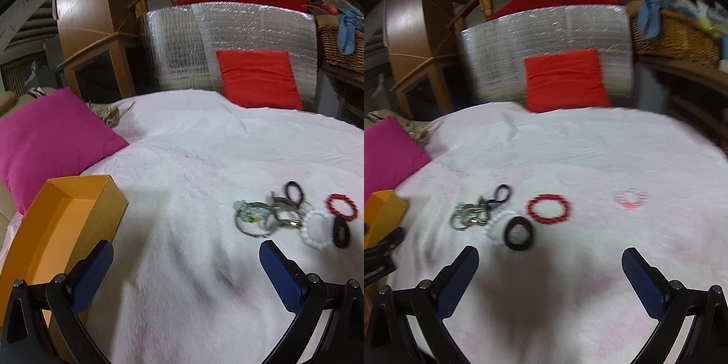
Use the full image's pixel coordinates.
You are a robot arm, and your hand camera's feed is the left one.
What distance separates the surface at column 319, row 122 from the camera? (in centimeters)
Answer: Somewhere near 43.2 cm.
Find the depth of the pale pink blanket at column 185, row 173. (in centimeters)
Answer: I'd estimate 31.4 cm.
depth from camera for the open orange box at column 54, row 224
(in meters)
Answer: Estimated at 0.269 m.
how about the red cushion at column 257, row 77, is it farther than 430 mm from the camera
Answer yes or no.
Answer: Yes
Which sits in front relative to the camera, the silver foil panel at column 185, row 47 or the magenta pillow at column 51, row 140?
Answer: Going with the magenta pillow.
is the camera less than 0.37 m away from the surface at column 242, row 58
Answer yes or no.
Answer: No
